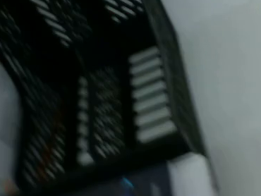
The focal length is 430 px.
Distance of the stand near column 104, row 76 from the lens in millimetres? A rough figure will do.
Approx. 583 mm
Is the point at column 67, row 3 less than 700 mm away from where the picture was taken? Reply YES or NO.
YES
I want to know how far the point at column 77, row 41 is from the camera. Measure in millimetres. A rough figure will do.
Approx. 570 mm
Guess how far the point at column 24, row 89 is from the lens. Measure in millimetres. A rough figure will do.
Approx. 553 mm
